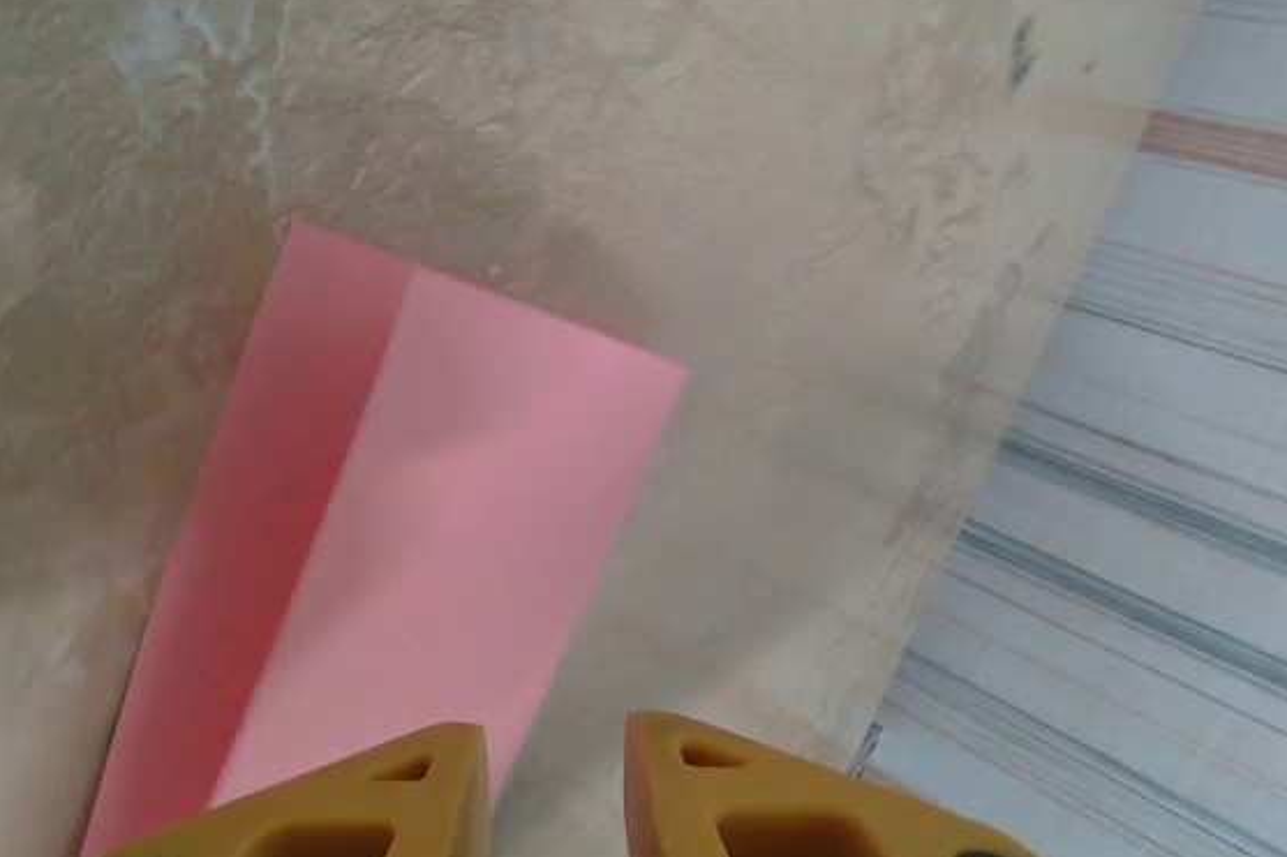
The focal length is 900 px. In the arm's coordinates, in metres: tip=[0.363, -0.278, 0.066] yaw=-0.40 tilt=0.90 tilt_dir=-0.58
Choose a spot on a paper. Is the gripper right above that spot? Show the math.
Paper: pixel (435, 546)
Where the gripper would land: (351, 614)
Gap right in the picture ≈ 0.013 m
Gap up in the picture ≈ 0.002 m
Picture right, in the arm's axes = (cos(yaw), sin(yaw)) = (cos(-0.40), sin(-0.40)) = (0.921, -0.389)
Picture up, in the arm's axes = (-sin(yaw), cos(yaw)) = (0.389, 0.921)
Move = gap right × picture right + gap up × picture up = 0.013 × (0.921, -0.389) + 0.002 × (0.389, 0.921) = (0.013, -0.003) m
Target = tip + move = (0.363, -0.278) + (0.013, -0.003) = (0.376, -0.281) m
Length of the move = √(0.013² + (-0.003)²) = 0.013 m
Lined up (within 0.02 m)? 0.013 < 0.02, so yes
